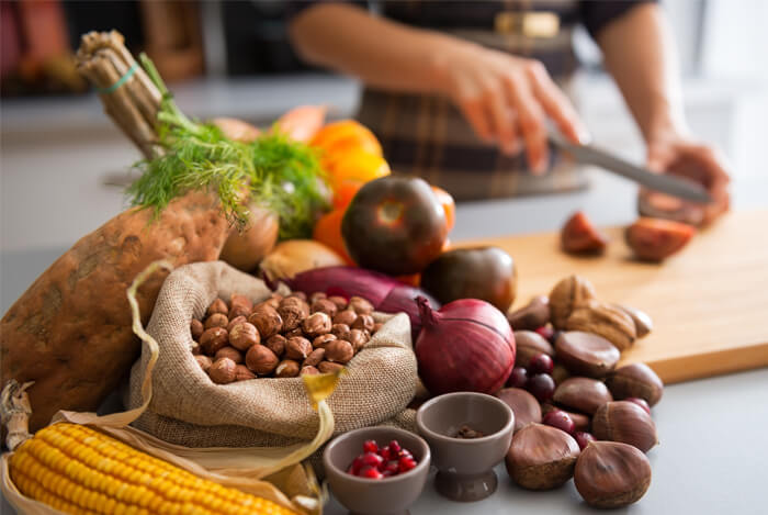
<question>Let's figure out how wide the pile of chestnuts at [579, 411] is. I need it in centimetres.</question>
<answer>9.3 cm.</answer>
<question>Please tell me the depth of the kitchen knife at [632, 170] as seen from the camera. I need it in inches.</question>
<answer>35.9 in.</answer>
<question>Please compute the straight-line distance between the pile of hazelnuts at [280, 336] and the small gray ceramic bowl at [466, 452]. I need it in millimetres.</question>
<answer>126 mm.</answer>
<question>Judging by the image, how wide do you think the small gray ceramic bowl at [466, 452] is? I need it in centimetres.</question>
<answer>4.3 cm.</answer>
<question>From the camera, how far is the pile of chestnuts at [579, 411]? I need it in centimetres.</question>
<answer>59.8 cm.</answer>
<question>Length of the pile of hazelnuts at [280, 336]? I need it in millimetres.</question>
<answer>105 mm.</answer>
